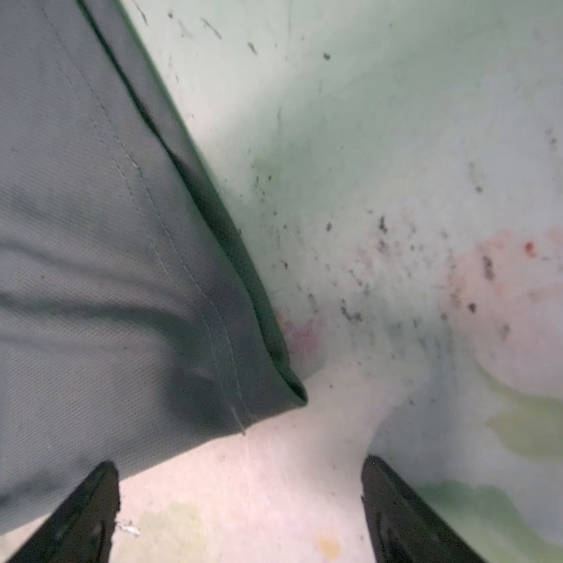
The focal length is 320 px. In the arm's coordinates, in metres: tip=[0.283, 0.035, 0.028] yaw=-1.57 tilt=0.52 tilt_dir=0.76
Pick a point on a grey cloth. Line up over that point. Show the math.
Grey cloth: at (19, 325)
Going straight down, the gripper lands at: (249, 444)
Offset right in the picture ≈ -0.103 m
Offset up in the picture ≈ 0.034 m
Picture right, in the arm's axes = (cos(yaw), sin(yaw)) = (cos(-1.57), sin(-1.57)) = (0.001, -1.000)
Picture up, in the arm's axes = (-sin(yaw), cos(yaw)) = (1.000, 0.001)
Move = offset right × picture right + offset up × picture up = -0.103 × (0.001, -1.000) + 0.034 × (1.000, 0.001) = (0.034, 0.103) m
Target = tip + move = (0.283, 0.035) + (0.034, 0.103) = (0.317, 0.138) m
Length of the move = √(0.034² + 0.103²) = 0.108 m
Lined up before the move (within 0.02 m)? 0.108 ≥ 0.02, so no
